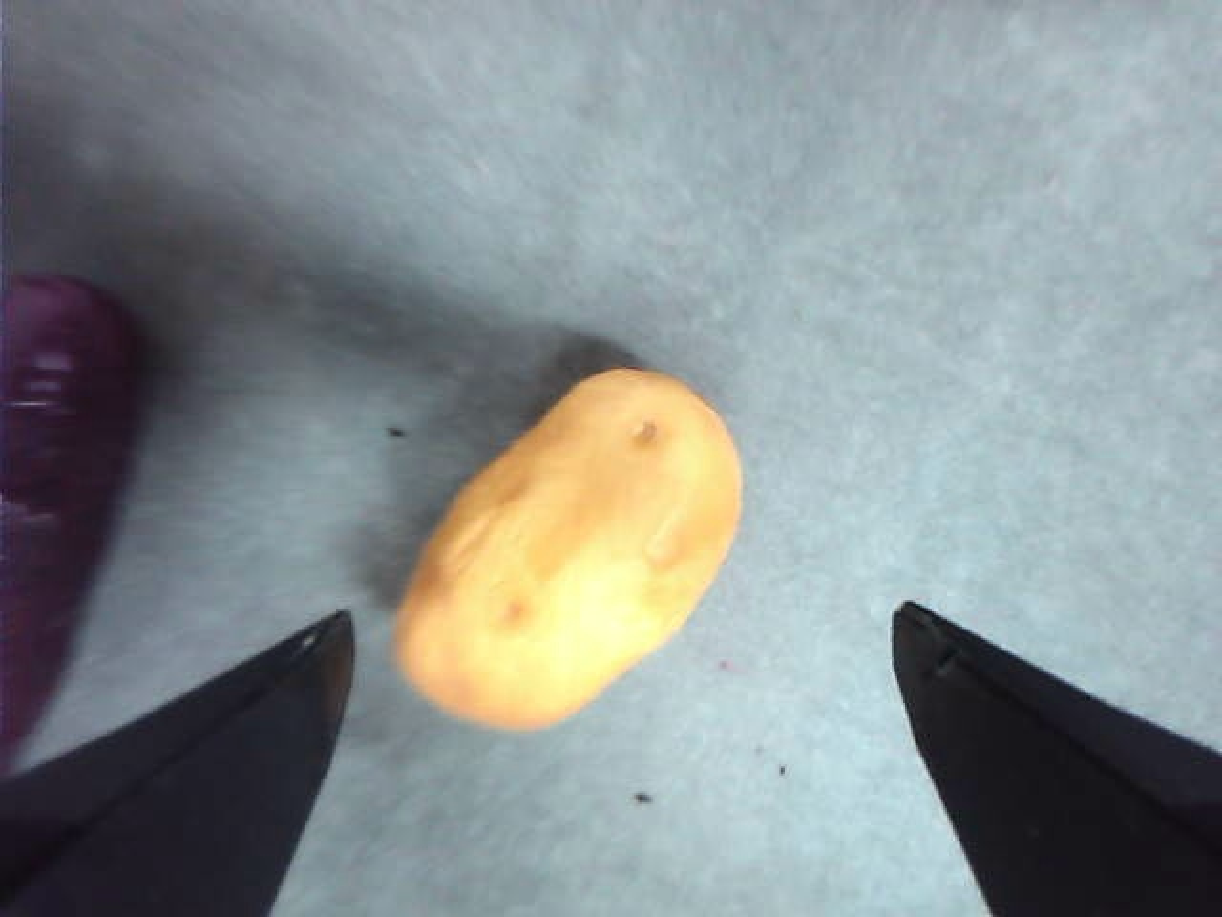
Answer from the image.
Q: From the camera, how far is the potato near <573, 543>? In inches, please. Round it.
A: 7in
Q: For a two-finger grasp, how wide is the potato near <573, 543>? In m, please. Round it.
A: 0.06m
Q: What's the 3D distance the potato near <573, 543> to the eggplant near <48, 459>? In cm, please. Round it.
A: 13cm
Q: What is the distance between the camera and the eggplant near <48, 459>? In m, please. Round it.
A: 0.20m
